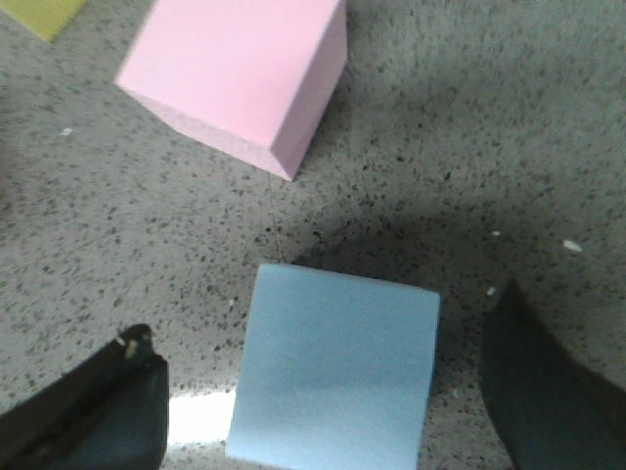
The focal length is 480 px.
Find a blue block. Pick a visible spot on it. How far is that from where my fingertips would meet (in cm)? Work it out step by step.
Where the fingertips would meet: at (322, 355), depth ~ 11.7 cm
Blue block: at (335, 374), depth ~ 14.8 cm
Ahead = object depth - fingertip depth = 14.8 - 11.7 = 3.1 cm
Right of the fingertips ~ 0.5 cm
Down from the fingertips ~ 1.4 cm
Distance = sqrt(ahead**2 + right**2 + down**2) = sqrt(3.1**2 + 0.5**2 + 1.4**2) = 3.4 cm
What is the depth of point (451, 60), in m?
0.218
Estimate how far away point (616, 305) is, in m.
0.198
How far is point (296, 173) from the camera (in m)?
0.219
